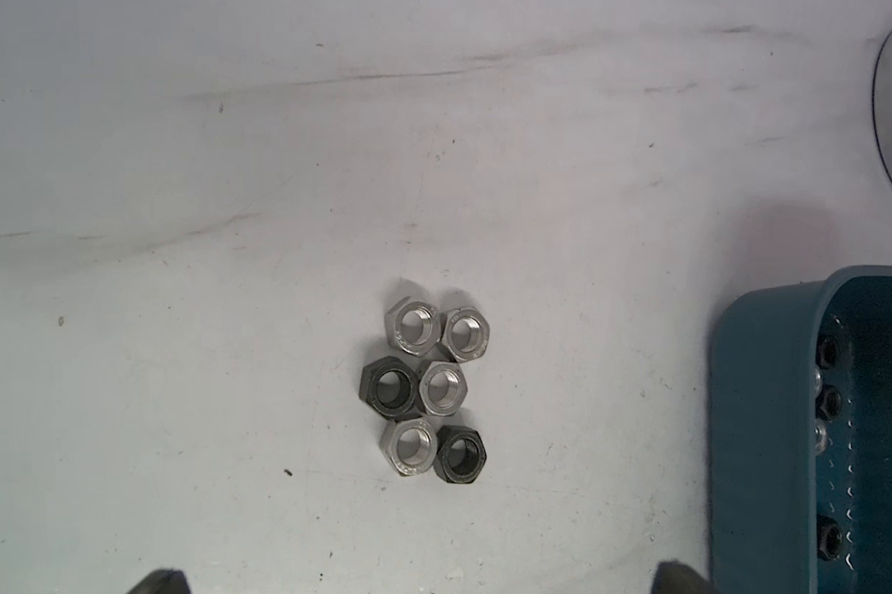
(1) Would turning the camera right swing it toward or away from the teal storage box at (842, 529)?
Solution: Toward
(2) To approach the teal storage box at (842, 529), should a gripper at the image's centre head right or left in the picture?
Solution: Right
